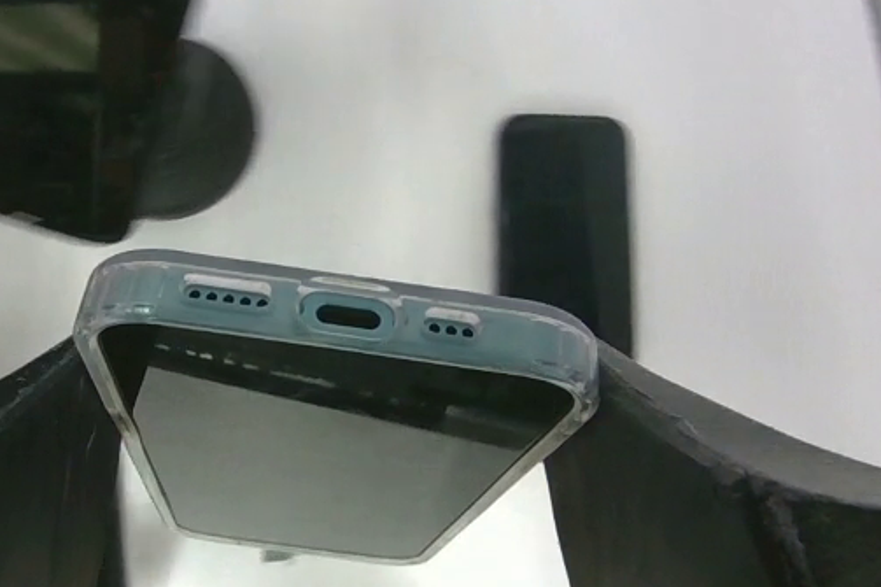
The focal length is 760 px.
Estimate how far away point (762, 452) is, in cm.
8.0
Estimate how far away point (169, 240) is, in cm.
44.0
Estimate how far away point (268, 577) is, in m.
0.402
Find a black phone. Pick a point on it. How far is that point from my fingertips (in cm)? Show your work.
Where the fingertips would meet: at (331, 331), depth ≈ 15.0 cm
Black phone: at (563, 151), depth ≈ 43.7 cm
Ahead = object depth − fingertip depth = 43.7 − 15.0 = 28.7 cm
Right of the fingertips ≈ 13.1 cm
Down from the fingertips ≈ -7.1 cm
Total distance = √(ahead² + right² + down²) = √(28.7² + 13.1² + (-7.1)²) = 32.3 cm
